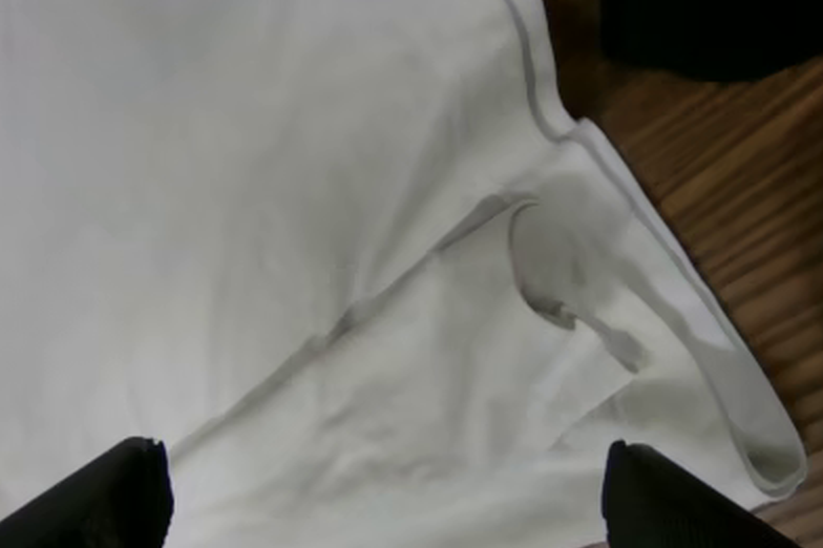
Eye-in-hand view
Taken left-right from the claw, the white cloth at pixel column 156, row 91 is located 8 cm left.
The white cloth at pixel column 156, row 91 lies at roughly 22 cm from the camera.
To point right at the white cloth at pixel column 156, row 91, the image-frame shift for the gripper is up.
